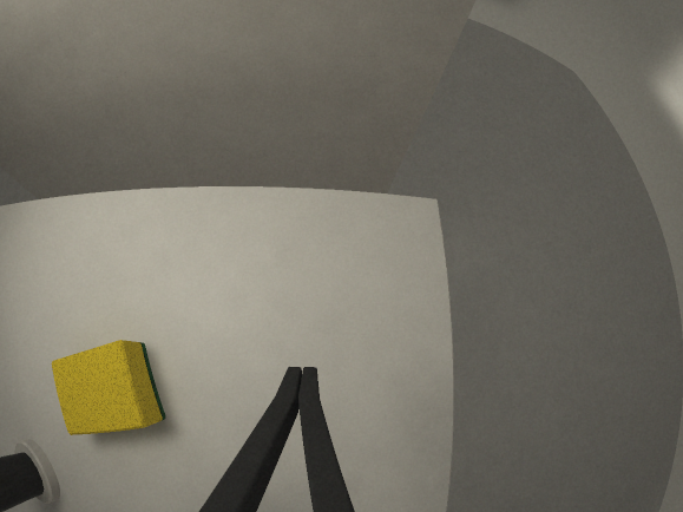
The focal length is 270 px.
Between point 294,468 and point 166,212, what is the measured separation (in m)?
0.276

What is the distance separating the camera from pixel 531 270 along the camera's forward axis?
4.118 feet

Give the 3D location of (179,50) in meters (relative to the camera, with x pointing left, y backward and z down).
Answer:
(0.198, -0.221, -0.249)

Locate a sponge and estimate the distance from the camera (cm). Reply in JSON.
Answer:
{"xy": [107, 389], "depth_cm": 14.7}

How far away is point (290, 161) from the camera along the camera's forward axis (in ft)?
1.477

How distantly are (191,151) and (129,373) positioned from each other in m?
0.384

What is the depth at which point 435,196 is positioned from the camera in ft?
4.369

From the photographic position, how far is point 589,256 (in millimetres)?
1362

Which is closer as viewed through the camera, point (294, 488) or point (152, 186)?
point (294, 488)

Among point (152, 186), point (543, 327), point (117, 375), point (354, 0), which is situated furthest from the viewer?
point (543, 327)

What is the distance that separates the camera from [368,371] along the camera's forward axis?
0.216m

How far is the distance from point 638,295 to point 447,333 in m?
2.769

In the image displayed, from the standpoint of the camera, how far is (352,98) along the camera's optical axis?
1.056ft

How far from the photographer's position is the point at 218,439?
0.180 meters

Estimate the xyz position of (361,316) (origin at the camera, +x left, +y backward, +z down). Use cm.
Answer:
(-1.7, -23.2, 5.3)

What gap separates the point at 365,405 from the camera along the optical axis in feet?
0.675

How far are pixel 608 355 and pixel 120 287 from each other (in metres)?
2.340

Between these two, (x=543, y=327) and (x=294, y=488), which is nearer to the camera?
(x=294, y=488)
